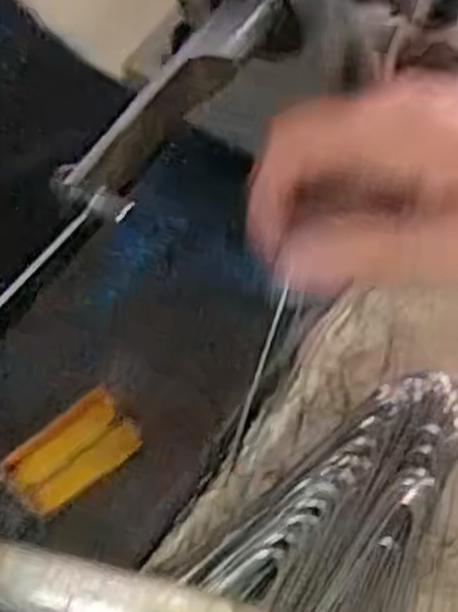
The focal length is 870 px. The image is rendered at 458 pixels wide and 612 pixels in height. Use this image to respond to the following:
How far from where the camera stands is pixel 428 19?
37.1 cm

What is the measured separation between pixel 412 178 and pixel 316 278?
1.58 inches

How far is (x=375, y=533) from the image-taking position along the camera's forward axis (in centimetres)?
34.9

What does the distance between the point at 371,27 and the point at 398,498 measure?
0.603 feet

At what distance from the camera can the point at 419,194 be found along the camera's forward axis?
260 mm

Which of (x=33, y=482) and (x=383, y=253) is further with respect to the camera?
(x=33, y=482)

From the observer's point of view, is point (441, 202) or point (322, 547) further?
point (322, 547)

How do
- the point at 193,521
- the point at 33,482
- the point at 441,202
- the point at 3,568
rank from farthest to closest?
the point at 193,521, the point at 33,482, the point at 441,202, the point at 3,568

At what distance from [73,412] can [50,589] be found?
12.2 centimetres

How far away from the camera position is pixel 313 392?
407 millimetres

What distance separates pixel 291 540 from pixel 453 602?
0.252ft

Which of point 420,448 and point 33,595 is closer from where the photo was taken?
point 33,595

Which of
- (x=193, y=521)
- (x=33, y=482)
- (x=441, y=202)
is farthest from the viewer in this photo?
(x=193, y=521)

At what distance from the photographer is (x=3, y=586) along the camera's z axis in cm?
23.4

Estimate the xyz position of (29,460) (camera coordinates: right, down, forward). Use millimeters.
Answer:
(-80, 62, 345)

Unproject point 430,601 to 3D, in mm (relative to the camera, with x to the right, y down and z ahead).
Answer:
(86, 125, 358)

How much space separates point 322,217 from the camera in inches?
10.13

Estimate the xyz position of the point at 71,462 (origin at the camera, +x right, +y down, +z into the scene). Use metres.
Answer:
(-0.063, 0.063, 0.343)

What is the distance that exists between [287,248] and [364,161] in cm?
3.3

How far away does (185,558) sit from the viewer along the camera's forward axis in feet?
1.22

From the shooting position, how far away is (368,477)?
36.0cm

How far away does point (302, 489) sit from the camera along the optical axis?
0.36 m

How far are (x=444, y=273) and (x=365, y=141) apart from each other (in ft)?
0.15
